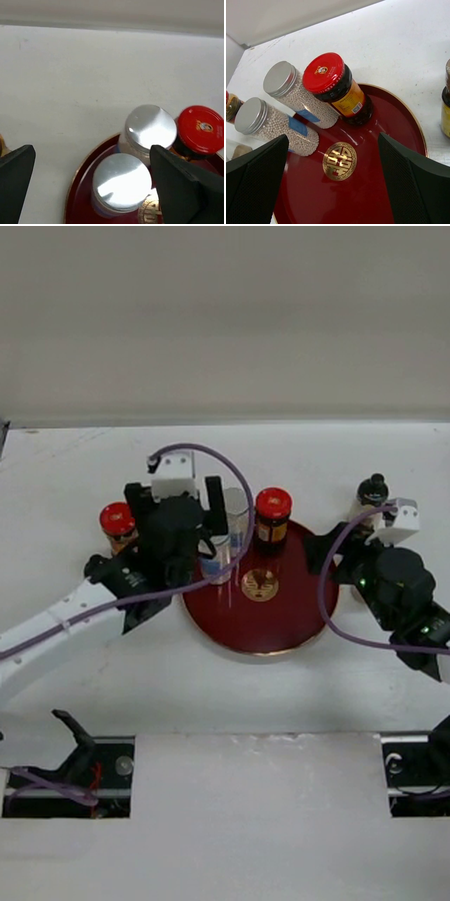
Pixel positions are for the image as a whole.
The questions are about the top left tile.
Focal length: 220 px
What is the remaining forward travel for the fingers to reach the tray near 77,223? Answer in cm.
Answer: Around 1.4 cm.
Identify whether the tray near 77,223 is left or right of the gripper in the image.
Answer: Left.
